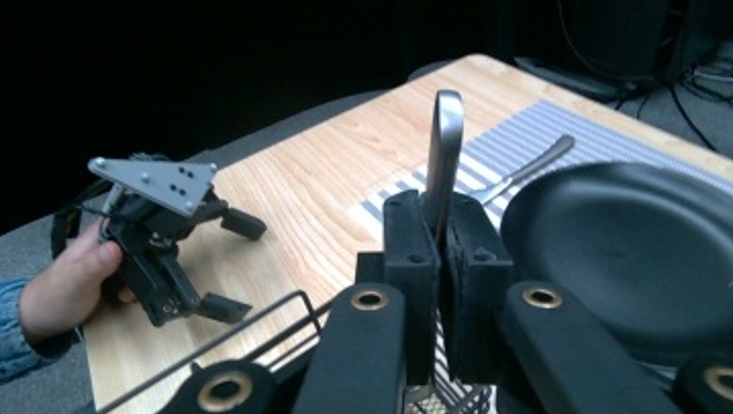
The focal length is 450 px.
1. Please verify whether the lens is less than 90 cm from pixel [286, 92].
No.
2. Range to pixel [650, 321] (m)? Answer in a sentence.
In this image, the depth of pixel [650, 321] is roughly 0.313 m.
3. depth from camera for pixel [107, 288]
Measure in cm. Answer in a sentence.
The depth of pixel [107, 288] is 40.9 cm.
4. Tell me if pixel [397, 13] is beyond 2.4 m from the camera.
No.
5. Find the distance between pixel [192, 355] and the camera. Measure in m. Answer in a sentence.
The camera is separated from pixel [192, 355] by 0.357 m.
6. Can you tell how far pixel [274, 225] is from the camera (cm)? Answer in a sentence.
Pixel [274, 225] has a depth from the camera of 46.1 cm.
